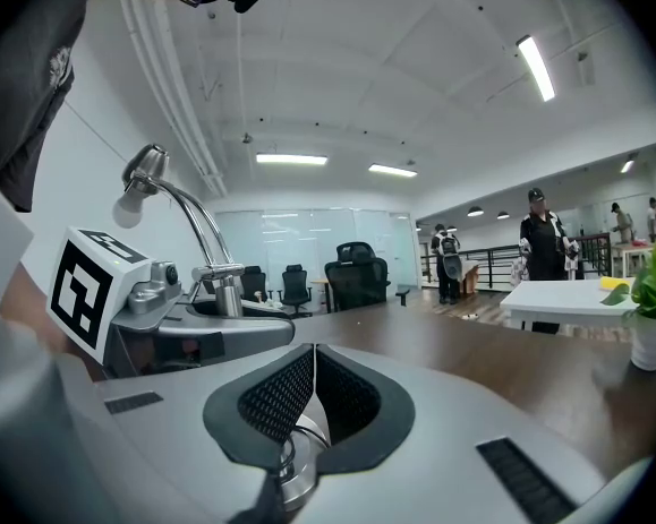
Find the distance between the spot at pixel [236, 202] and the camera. The distance between the lens and the spot at pixel [236, 202] is 129.4 in.
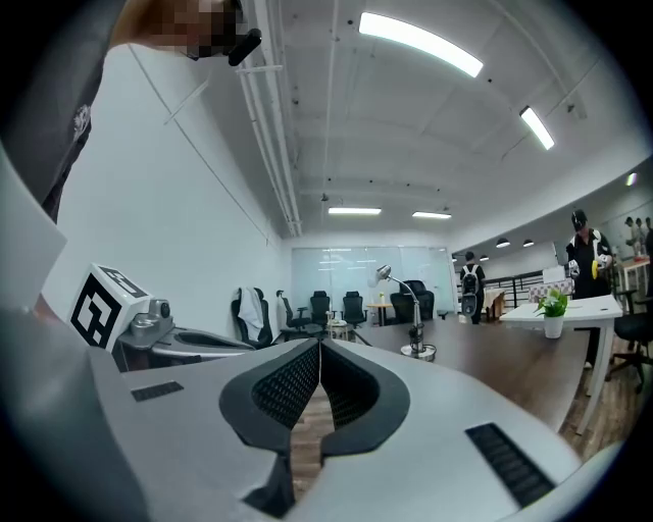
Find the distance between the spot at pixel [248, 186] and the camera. The distance between the lens and the spot at pixel [248, 186] is 77.3 in.
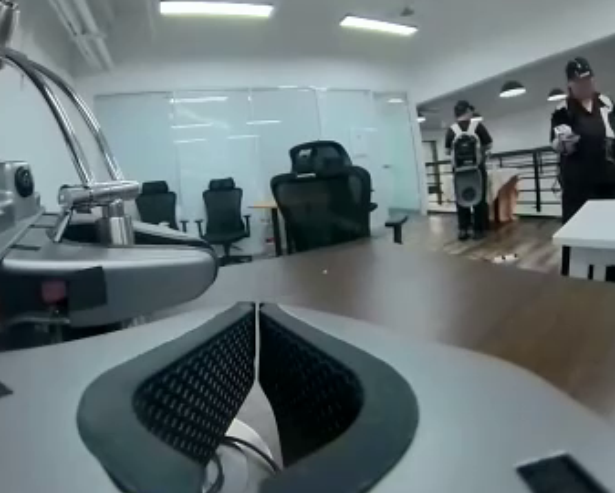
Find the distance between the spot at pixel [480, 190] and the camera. The distance between the lens and the spot at pixel [480, 190] is 115.1 in.
